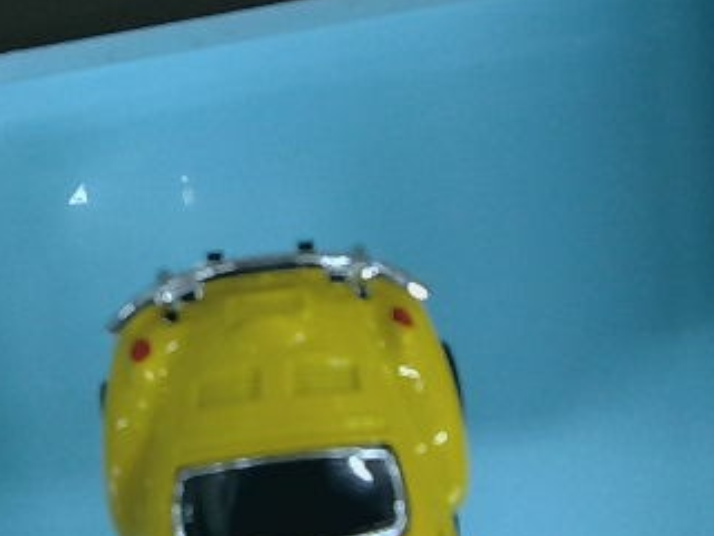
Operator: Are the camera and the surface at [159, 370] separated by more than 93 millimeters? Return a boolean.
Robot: true
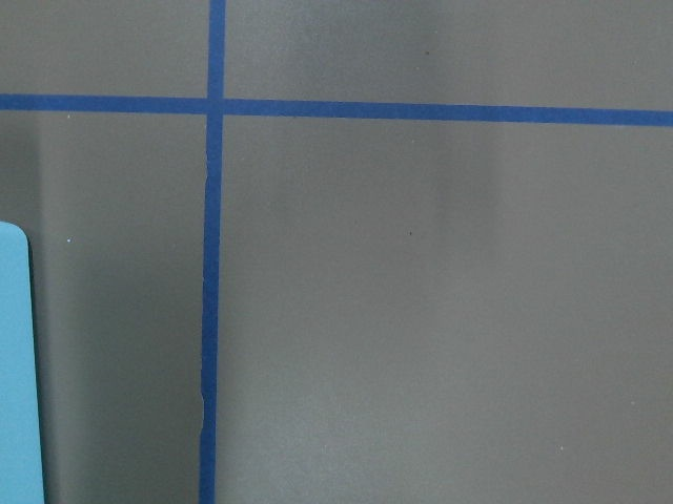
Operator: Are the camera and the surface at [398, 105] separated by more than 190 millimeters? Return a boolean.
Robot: true
